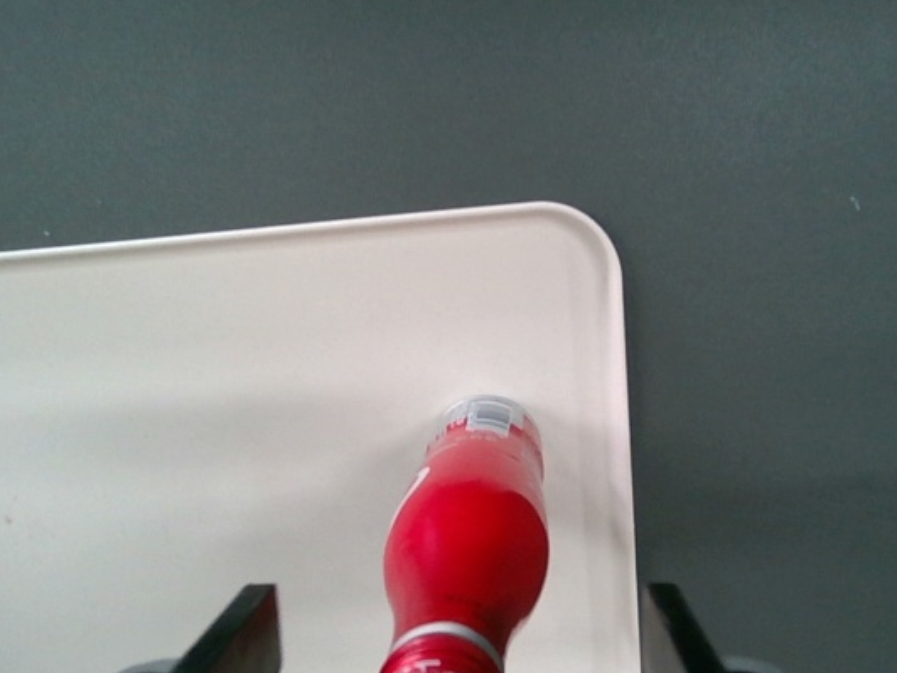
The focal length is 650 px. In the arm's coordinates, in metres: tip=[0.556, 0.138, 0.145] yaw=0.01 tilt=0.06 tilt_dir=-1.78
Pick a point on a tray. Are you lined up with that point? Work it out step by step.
Tray: at (203, 393)
Going straight down, the gripper lands at: (454, 598)
Offset right in the image ≈ -0.130 m
Offset up in the image ≈ 0.018 m
Image right, in the arm's axes = (cos(yaw), sin(yaw)) = (cos(0.01), sin(0.01)) = (1.000, 0.010)
Image up, in the arm's axes = (-sin(yaw), cos(yaw)) = (-0.010, 1.000)
Move = offset right × image right + offset up × image up = -0.130 × (1.000, 0.010) + 0.018 × (-0.010, 1.000) = (-0.130, 0.017) m
New position = tip + move = (0.556, 0.138) + (-0.130, 0.017) = (0.426, 0.155) m
Distance to move = √((-0.130)² + 0.017²) = 0.131 m
Lined up (within 0.02 m)? 0.131 ≥ 0.02, so no
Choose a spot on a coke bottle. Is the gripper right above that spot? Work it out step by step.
Coke bottle: at (467, 552)
Going straight down, the gripper lands at: (454, 598)
Offset right in the image ≈ 0.003 m
Offset up in the image ≈ 0.006 m
Image right, in the arm's axes = (cos(yaw), sin(yaw)) = (cos(0.01), sin(0.01)) = (1.000, 0.010)
Image up, in the arm's axes = (-sin(yaw), cos(yaw)) = (-0.010, 1.000)
Move = offset right × image right + offset up × image up = 0.003 × (1.000, 0.010) + 0.006 × (-0.010, 1.000) = (0.003, 0.006) m
New position = tip + move = (0.556, 0.138) + (0.003, 0.006) = (0.559, 0.144) m
Distance to move = √(0.003² + 0.006²) = 0.007 m
Lined up (within 0.02 m)? 0.007 < 0.02, so yes
